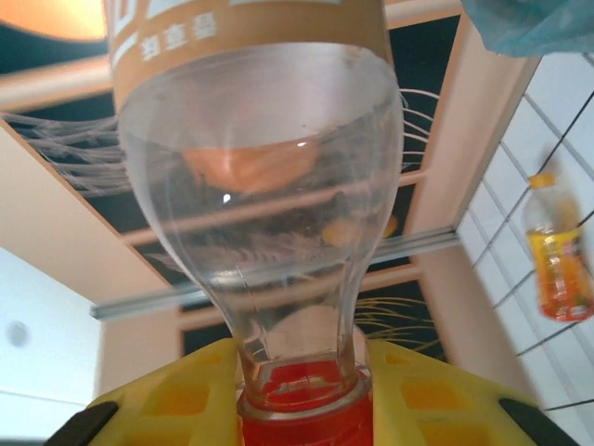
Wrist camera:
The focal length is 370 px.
- Camera distance of the surface at column 149, row 368 in millimeters?
- 887mm
- Along the optical axis, what's the offset from the surface at column 149, row 165 to the surface at column 384, row 315 in millimeters?
- 807mm
- Is the surface at column 80, row 29 further away from the camera than the surface at column 469, row 86? Yes or no?
- no
- Give me the range from the camera to the surface at column 73, row 156. Report lengths in millimeters.
- 540mm
- What's the distance to the surface at column 110, row 125 from the camera position in millimeters?
- 509mm
- How far does the surface at column 469, row 86 sit from the surface at column 149, row 165 in millimeters?
- 617mm
